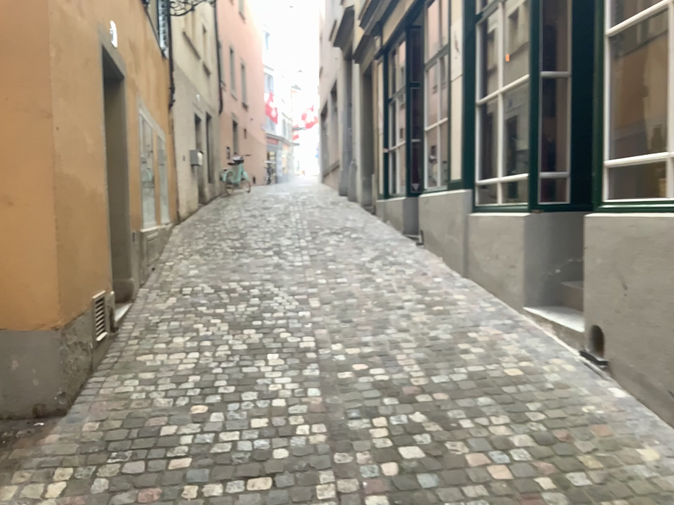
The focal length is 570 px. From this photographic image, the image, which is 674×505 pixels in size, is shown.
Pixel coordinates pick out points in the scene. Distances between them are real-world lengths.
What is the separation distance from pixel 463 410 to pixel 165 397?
5.20 feet

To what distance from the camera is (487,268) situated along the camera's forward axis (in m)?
4.97

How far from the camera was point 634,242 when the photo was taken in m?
2.92

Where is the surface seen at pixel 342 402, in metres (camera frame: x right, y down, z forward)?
(0.06, 0.79, 2.99)

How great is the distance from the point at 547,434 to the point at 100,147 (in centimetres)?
308

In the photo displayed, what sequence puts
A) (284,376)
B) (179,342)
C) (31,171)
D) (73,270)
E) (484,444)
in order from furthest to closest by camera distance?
(179,342)
(284,376)
(73,270)
(31,171)
(484,444)

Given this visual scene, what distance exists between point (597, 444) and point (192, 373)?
86.7 inches

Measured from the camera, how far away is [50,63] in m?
2.86

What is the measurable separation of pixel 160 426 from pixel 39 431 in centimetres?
58

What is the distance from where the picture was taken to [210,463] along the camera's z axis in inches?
97.4

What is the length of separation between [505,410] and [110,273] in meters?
2.70

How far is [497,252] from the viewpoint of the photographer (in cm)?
471

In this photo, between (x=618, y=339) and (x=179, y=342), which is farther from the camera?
(x=179, y=342)

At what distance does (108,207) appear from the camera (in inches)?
153

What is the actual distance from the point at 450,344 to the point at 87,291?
2.26m

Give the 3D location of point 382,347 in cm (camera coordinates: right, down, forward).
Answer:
(33, 63, 375)

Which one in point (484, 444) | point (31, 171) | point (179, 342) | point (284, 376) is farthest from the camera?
point (179, 342)

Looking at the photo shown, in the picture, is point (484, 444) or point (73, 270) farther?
point (73, 270)

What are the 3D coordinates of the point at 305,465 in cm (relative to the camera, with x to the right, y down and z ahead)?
(-11, 91, 243)

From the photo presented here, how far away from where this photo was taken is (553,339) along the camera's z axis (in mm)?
3766

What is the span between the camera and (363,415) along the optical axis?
9.34 ft

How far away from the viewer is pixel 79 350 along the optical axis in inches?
120

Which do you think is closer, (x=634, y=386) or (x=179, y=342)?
(x=634, y=386)
